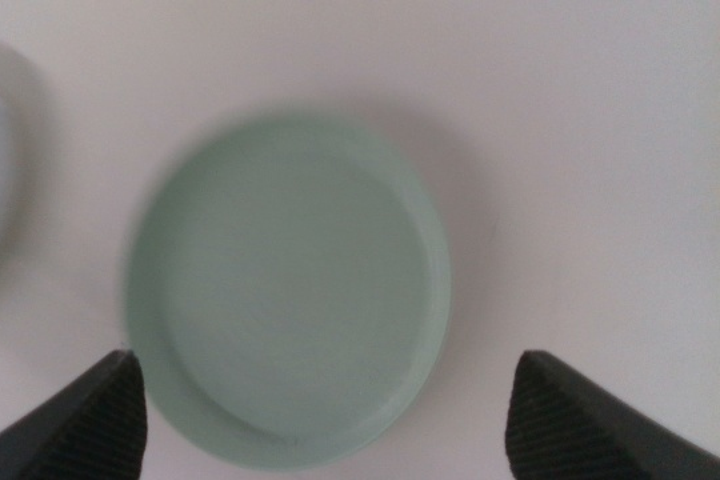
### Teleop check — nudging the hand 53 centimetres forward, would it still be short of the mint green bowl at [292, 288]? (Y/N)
N

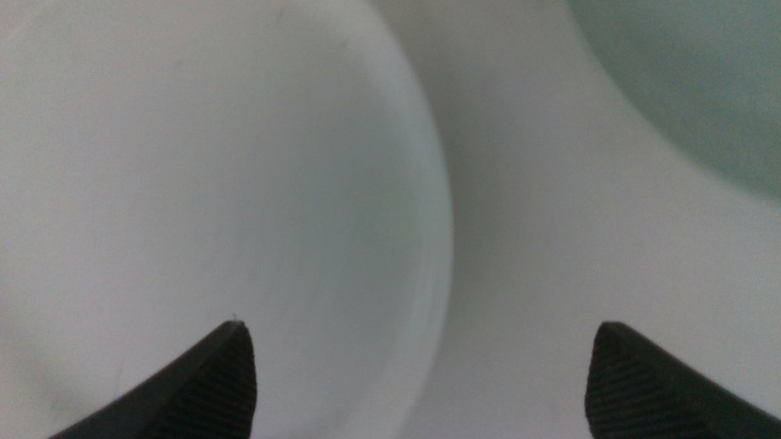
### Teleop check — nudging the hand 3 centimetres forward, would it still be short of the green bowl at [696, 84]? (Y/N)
Y

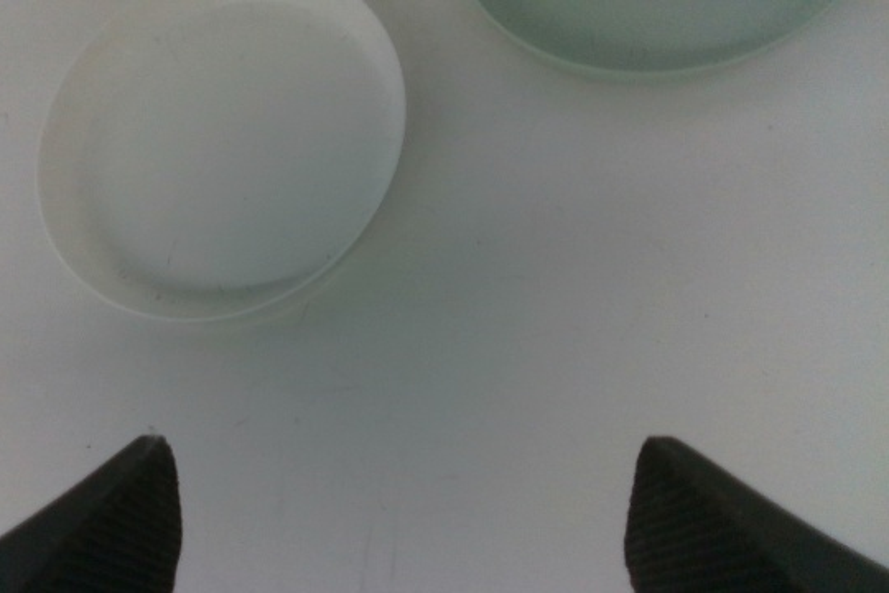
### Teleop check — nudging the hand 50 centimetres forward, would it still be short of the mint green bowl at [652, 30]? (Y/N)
N

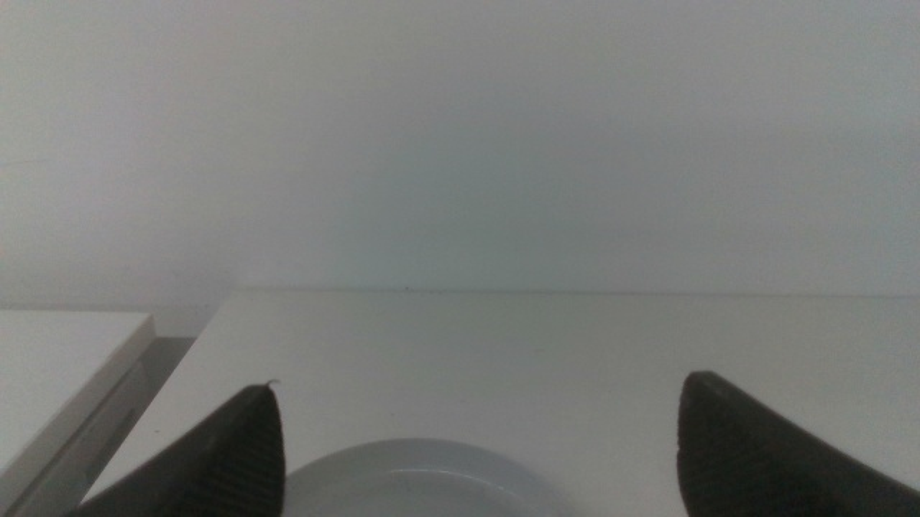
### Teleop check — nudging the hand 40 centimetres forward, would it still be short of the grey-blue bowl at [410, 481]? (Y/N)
N

